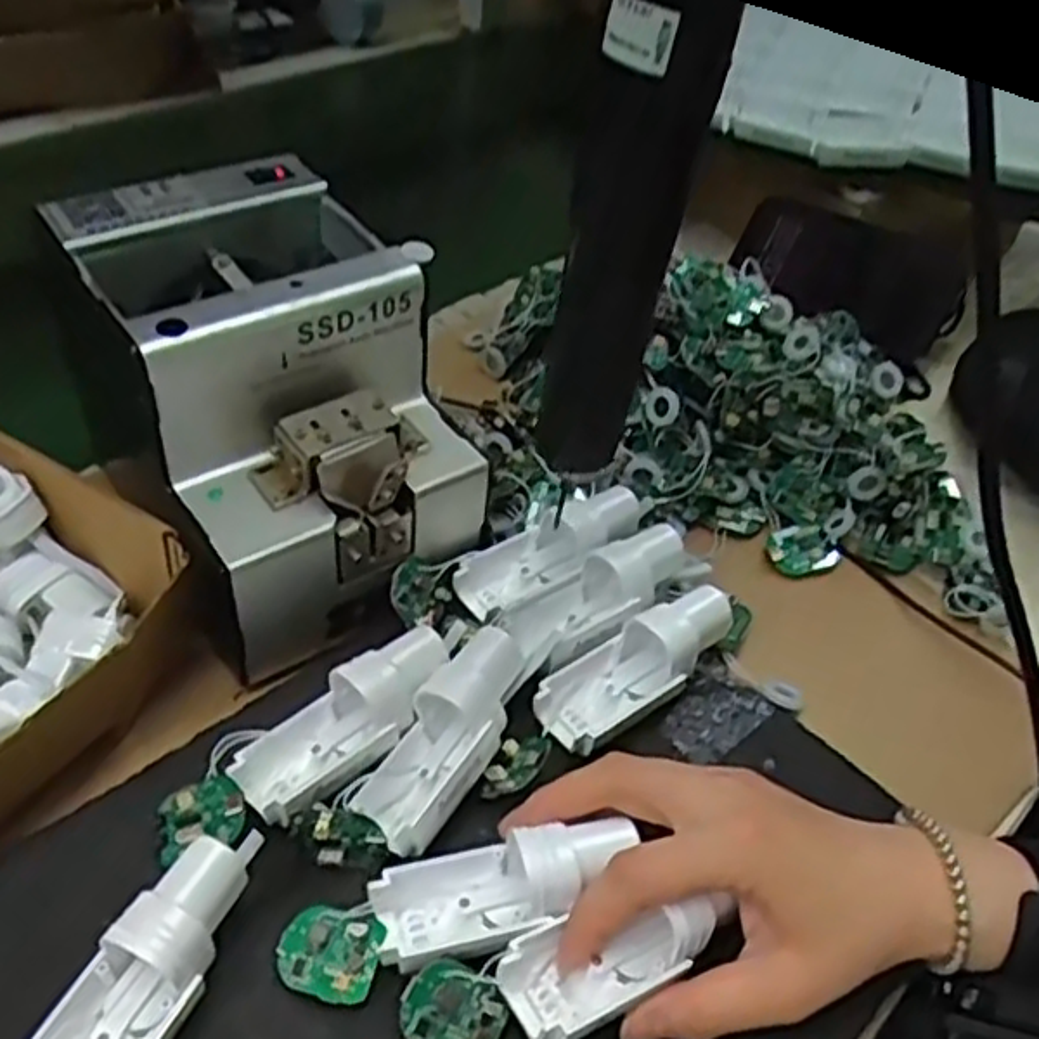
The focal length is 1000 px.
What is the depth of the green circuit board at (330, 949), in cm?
34.0
